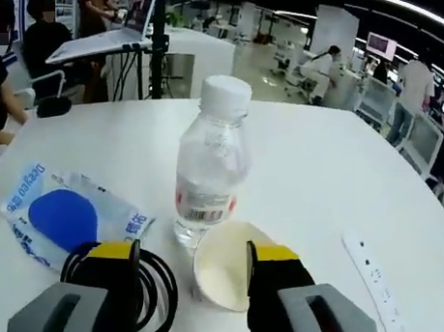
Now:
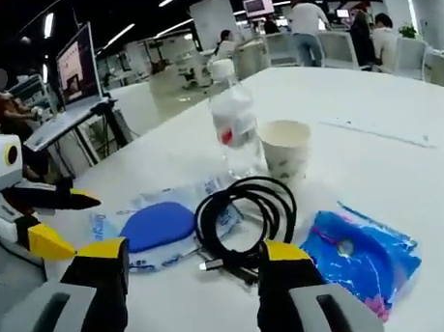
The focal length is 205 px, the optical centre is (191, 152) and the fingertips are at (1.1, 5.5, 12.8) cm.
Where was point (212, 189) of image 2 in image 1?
[133, 229]
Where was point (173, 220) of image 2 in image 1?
[76, 226]
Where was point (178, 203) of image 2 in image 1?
[95, 212]
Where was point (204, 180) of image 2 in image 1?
[139, 211]
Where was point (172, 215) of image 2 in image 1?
[79, 220]
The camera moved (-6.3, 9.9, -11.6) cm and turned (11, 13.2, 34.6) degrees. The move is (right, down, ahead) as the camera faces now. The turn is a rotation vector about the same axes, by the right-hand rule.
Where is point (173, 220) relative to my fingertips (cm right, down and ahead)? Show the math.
In image 1: (76, 226)
Lens distortion: too large to triangulate
Depth by eye ≈ 25.7 cm
Right of the camera ≈ -2.4 cm
Down from the camera ≈ 9.0 cm
From the fingertips = (right, down, depth) - fingertips = (-2.4, 9.0, 25.7) - (1.1, 5.5, 12.8) = (-3.5, 3.5, 12.9) cm
Is that point where the fingertips would close? no
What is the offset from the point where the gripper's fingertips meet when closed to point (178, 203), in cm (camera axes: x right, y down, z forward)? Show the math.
In image 1: (95, 212)
Lens distortion: too large to triangulate
Depth by eye ≈ 28.3 cm
Right of the camera ≈ -1.9 cm
Down from the camera ≈ 7.3 cm
From the fingertips = (right, down, depth) - fingertips = (-1.9, 7.3, 28.3) - (1.1, 5.5, 12.8) = (-3.0, 1.8, 15.5) cm
Is that point where the fingertips would close? no
